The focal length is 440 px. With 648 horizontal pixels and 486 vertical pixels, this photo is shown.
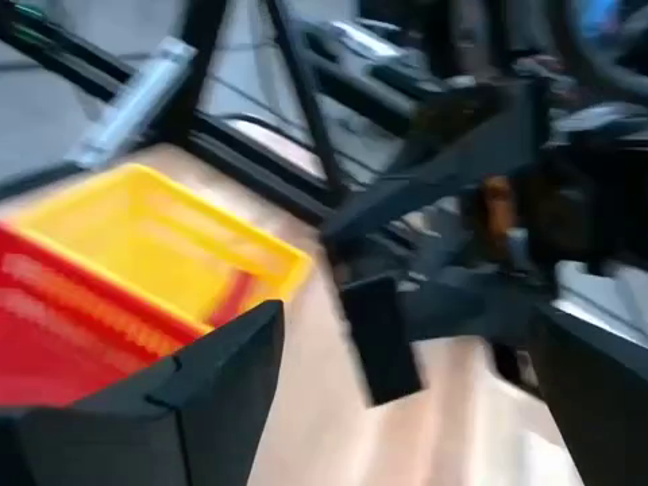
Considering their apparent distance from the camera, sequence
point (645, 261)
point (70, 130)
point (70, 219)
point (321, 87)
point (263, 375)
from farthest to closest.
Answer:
point (70, 130) → point (321, 87) → point (70, 219) → point (645, 261) → point (263, 375)

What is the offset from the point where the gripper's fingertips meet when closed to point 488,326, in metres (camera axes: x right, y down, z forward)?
(0.040, 0.012, 0.052)

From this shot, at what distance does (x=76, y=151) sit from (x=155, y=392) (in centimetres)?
42.2

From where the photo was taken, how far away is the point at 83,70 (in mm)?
513

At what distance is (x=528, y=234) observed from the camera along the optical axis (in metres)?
0.17

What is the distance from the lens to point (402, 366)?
10.9 centimetres

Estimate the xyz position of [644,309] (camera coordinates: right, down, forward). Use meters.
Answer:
(2.199, 0.459, 2.783)

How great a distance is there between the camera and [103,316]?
0.857ft

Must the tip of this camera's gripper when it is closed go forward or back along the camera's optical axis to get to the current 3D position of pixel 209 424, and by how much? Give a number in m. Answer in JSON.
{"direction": "back", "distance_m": 0.037}

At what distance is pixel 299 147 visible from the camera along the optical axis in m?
0.61

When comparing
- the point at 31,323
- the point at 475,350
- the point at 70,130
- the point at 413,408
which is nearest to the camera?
the point at 31,323

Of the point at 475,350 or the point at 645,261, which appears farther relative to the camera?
the point at 475,350

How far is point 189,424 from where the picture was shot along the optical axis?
0.210 feet

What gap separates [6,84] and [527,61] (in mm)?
2379

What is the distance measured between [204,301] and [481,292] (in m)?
0.23

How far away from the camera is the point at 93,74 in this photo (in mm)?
515

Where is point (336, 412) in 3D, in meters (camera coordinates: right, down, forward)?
(0.010, 0.122, 0.315)

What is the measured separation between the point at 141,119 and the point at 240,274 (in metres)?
0.21

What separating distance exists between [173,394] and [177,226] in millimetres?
313

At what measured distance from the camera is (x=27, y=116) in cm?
185.8

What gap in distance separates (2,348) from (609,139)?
31.4cm

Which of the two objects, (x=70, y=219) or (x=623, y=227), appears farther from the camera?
(x=70, y=219)

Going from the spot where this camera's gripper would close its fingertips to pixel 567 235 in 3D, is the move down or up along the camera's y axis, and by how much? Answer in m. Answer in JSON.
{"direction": "up", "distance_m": 0.022}

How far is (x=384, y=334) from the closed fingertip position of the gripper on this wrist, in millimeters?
7

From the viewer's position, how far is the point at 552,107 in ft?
0.47

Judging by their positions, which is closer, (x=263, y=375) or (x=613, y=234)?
(x=263, y=375)

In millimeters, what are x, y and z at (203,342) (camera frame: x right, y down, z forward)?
(-22, 18, 83)
